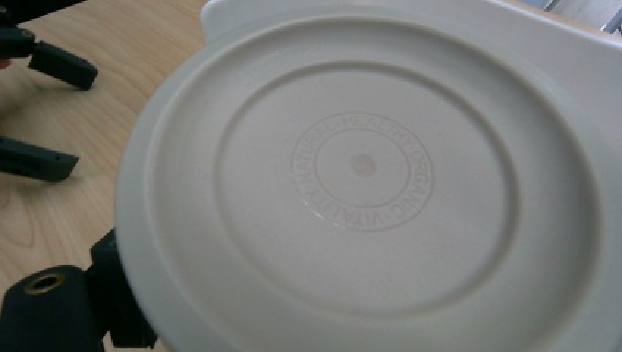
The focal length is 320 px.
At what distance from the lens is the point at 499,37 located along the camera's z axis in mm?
185

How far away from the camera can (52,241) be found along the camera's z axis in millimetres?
188

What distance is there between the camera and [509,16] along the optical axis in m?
0.176

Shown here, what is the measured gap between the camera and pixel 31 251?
0.606 feet

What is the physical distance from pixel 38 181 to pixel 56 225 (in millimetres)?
43

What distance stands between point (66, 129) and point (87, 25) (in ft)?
0.500

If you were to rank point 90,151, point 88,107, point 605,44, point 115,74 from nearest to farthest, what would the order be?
point 605,44, point 90,151, point 88,107, point 115,74

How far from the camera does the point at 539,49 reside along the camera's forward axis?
0.174 metres

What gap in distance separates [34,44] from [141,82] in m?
0.073

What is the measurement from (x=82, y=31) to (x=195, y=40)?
119mm

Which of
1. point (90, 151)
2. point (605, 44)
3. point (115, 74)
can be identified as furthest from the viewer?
point (115, 74)

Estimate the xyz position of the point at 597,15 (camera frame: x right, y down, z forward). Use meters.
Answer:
(1.189, -0.664, 1.316)

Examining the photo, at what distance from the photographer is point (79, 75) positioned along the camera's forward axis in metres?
0.256

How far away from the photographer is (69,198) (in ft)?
0.675

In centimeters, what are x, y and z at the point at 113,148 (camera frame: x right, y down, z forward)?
(-14.3, -1.9, 23.1)

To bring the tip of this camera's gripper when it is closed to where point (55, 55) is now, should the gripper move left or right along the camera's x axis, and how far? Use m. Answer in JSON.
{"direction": "left", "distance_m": 0.203}

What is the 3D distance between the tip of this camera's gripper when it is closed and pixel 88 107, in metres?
0.244

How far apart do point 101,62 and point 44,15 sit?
4.68 inches

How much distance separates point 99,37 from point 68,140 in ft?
0.453

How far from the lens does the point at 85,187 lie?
21.1cm

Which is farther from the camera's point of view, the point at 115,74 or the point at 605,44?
the point at 115,74

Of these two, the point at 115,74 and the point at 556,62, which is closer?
the point at 556,62

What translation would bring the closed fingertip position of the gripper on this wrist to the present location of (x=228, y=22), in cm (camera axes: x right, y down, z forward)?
(-5.6, -9.5, 7.0)

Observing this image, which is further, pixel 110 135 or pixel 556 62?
pixel 110 135

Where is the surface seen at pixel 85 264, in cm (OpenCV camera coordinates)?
(-12.8, 5.1, 18.0)

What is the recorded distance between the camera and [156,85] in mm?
271
